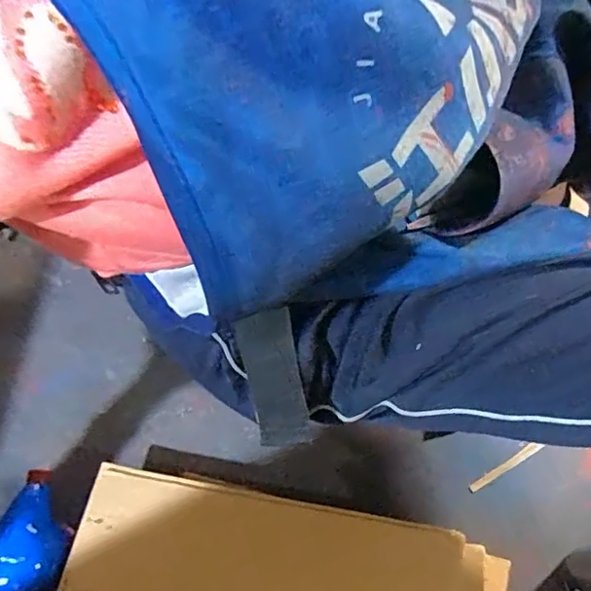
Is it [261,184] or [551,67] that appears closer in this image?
[261,184]

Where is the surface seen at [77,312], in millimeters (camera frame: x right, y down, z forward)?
(-270, 30, 764)

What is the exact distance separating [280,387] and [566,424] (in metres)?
0.171

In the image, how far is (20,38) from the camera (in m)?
0.179

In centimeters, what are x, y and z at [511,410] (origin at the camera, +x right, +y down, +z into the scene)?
(13.2, 7.1, 31.7)

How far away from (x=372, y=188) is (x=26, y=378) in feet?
2.116

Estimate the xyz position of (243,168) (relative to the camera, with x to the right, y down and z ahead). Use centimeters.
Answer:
(-1.5, -3.9, 19.6)

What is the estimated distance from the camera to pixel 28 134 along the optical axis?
7.66 inches

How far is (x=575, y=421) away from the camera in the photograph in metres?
0.303

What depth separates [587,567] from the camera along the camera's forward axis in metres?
0.516

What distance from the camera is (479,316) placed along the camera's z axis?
322mm

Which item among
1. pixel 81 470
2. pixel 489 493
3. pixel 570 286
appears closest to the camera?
pixel 570 286

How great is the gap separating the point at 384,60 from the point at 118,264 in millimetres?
181

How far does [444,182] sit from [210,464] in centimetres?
51.9

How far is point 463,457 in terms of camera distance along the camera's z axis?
61.3 cm

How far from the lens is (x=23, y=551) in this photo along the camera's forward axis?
569 mm

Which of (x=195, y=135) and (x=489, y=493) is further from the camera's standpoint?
(x=489, y=493)

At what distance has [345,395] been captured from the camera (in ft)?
1.127

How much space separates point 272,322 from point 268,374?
30 millimetres

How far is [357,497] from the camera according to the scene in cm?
62.4

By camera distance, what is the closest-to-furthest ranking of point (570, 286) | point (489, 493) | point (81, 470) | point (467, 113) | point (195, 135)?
point (195, 135)
point (467, 113)
point (570, 286)
point (489, 493)
point (81, 470)

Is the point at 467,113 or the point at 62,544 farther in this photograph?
the point at 62,544

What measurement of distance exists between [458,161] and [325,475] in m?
0.480
